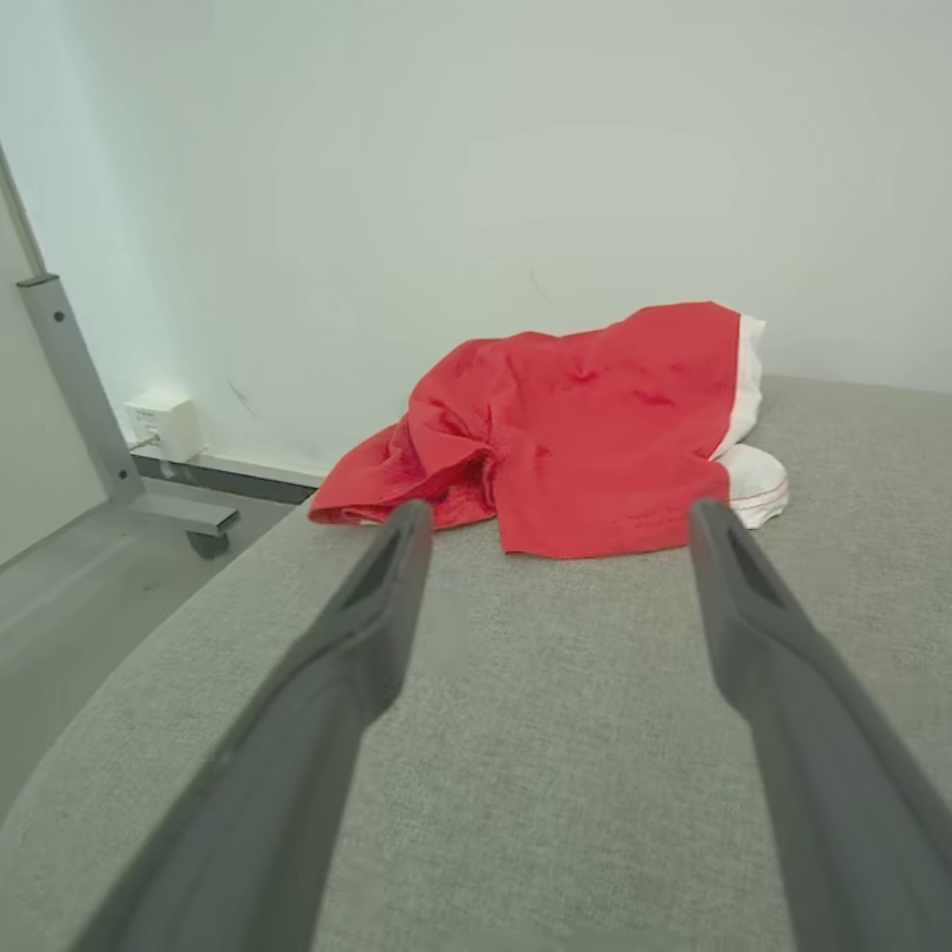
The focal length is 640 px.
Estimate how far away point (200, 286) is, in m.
0.825
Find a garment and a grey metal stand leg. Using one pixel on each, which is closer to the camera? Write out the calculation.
Garment: pixel (573, 430), depth: about 39.9 cm
Grey metal stand leg: pixel (103, 425), depth: about 82.4 cm
Depths: 39.9 < 82.4
Answer: garment
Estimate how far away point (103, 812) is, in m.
0.229
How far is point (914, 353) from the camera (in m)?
0.611
